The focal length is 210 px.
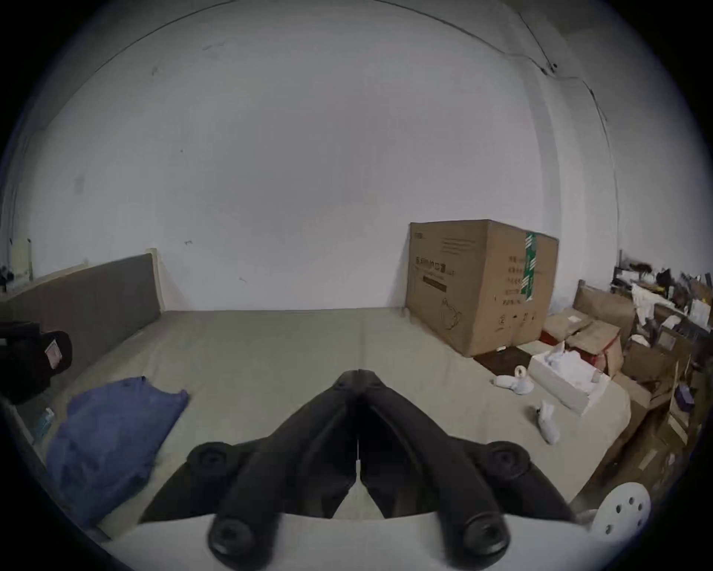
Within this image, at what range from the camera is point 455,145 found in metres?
1.030

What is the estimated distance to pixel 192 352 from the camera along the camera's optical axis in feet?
1.958

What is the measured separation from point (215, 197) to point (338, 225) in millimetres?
690

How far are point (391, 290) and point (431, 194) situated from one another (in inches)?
23.99

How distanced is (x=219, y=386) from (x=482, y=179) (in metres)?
1.670

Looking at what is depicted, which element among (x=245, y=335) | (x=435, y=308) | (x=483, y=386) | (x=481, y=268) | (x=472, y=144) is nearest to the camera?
(x=483, y=386)

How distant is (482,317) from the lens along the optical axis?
0.650 metres

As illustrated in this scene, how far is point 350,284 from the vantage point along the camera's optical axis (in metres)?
1.154

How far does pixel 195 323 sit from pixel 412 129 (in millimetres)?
1562

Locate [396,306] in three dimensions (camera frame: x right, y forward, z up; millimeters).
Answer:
(235, 1226, -121)

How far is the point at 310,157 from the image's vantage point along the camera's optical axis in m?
0.945

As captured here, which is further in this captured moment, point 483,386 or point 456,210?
point 456,210

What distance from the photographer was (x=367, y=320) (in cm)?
101.3

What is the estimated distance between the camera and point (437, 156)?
1039 millimetres

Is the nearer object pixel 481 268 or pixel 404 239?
pixel 481 268

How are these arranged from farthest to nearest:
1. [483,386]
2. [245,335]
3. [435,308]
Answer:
[435,308]
[245,335]
[483,386]

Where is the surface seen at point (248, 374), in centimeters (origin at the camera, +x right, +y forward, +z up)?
(-32.3, 54.2, -26.5)

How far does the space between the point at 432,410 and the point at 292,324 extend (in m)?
0.693

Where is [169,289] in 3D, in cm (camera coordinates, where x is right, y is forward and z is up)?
(-111.4, 93.7, -2.0)

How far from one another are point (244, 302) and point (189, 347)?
1.506 feet

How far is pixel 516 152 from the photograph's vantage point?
107.7cm

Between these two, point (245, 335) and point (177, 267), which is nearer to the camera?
point (245, 335)

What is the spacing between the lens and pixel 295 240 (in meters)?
1.039
